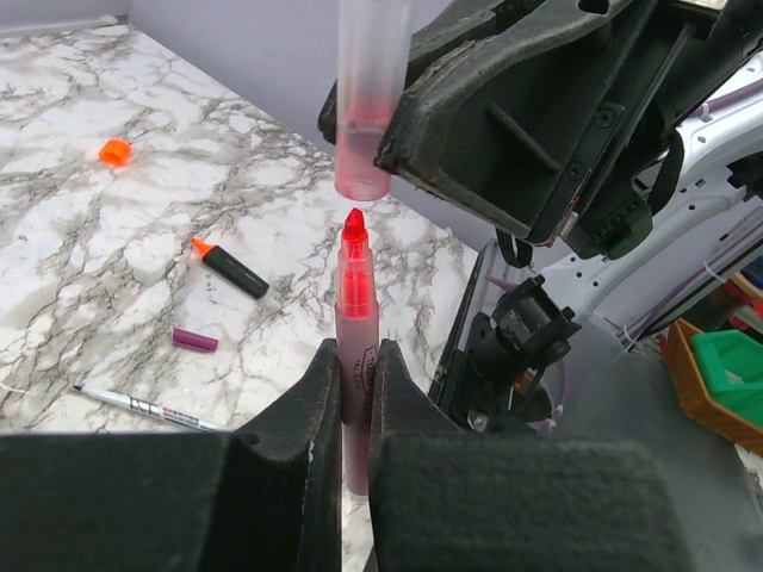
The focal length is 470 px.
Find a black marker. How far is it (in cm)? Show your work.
Position in the image: (216, 256)
Edge pixels: (192, 241), (265, 292)
Size in the image = √((265 − 192)² + (292 − 241)²) = 89 px
Actual size ≈ 9.9 cm
Depth = focal length × actual size / size in the image = 470 × 9.9 / 89 = 52.3 cm
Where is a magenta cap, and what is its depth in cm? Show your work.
Position in the image: (184, 339)
Edge pixels: (172, 335), (216, 348)
Size in the image = √((216 − 172)² + (348 − 335)²) = 46 px
Actual size ≈ 4.0 cm
Depth = focal length × actual size / size in the image = 470 × 4.0 / 46 = 40.9 cm
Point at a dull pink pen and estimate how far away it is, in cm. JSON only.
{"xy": [355, 291], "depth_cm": 10.9}
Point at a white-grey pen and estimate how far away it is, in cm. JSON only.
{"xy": [125, 402], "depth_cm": 36.8}
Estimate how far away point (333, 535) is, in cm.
8.3
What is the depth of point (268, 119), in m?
0.780
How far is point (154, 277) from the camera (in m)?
0.470
